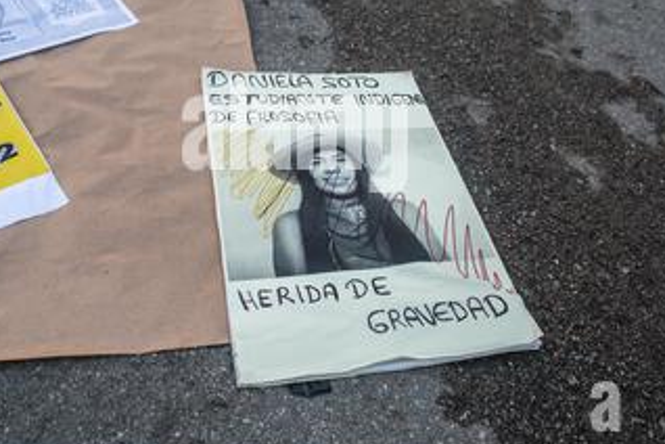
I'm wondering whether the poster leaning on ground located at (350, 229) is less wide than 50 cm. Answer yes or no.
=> Yes
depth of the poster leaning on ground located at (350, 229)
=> 95.9 cm
